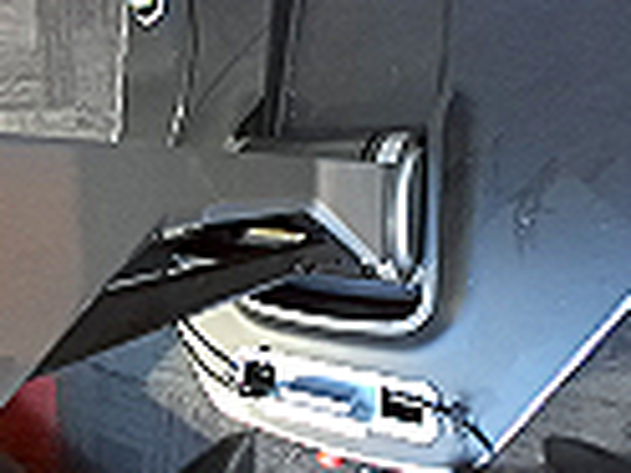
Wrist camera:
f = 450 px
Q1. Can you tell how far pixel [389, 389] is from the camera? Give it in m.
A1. 0.425 meters

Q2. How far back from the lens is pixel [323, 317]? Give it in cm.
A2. 43.5 centimeters

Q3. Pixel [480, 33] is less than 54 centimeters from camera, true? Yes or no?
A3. yes

